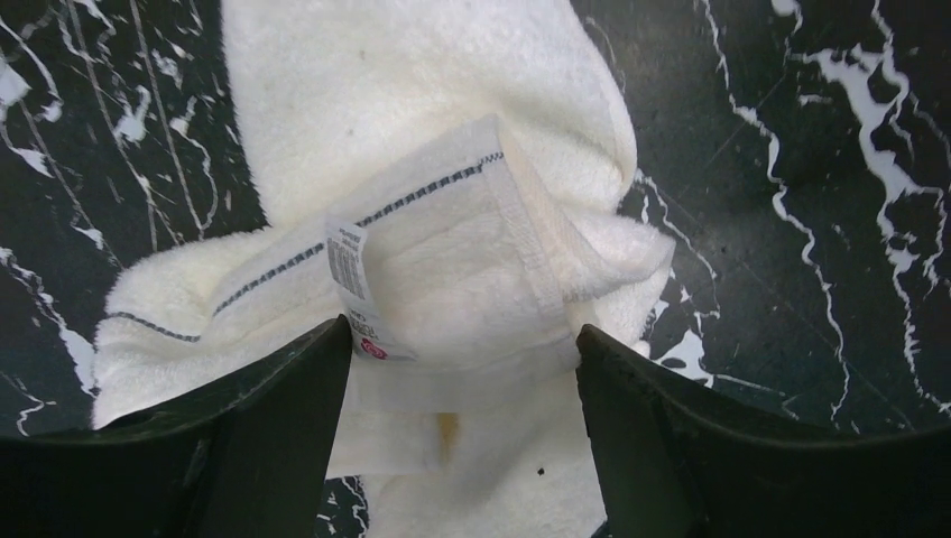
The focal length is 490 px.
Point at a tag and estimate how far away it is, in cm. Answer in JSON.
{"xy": [375, 342], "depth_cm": 14.5}
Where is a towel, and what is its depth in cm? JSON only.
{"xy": [431, 107], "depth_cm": 15.9}
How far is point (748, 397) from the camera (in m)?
0.198
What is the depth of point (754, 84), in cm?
17.1
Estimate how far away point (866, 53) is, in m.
0.168
